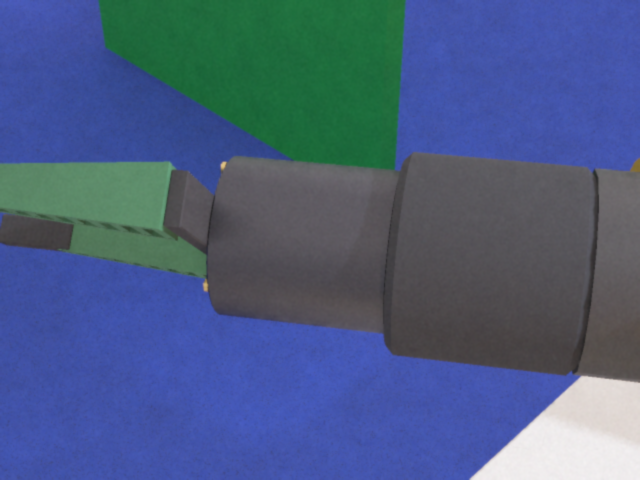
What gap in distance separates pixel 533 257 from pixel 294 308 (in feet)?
0.28

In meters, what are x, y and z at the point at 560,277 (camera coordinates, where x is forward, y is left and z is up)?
(0.326, -0.077, -0.012)

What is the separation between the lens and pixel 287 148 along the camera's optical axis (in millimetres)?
1937

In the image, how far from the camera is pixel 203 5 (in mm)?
1919

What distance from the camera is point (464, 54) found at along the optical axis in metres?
2.26

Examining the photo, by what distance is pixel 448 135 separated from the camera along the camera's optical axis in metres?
2.01

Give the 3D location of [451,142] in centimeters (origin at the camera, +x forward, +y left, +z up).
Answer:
(199.4, -25.7, 19.0)

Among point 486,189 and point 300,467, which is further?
point 300,467

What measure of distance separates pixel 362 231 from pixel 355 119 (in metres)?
1.42

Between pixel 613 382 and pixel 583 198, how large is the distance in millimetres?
403

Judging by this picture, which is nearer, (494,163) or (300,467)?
(494,163)

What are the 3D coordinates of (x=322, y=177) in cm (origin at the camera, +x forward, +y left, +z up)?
(35.8, -0.1, 2.2)

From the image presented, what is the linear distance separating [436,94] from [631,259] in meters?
1.84

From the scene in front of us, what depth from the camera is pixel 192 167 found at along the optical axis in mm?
1927

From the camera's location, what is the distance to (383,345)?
1.57 metres

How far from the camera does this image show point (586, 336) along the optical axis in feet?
1.09

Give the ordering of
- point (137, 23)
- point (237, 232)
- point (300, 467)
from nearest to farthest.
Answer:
point (237, 232) < point (300, 467) < point (137, 23)

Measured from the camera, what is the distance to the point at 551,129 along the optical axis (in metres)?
2.03

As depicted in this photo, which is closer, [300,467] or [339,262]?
[339,262]

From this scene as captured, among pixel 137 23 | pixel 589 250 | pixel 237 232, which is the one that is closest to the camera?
pixel 589 250

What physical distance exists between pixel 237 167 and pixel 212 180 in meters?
1.54

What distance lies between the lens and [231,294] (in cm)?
35.9

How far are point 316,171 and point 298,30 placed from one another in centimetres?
142.9
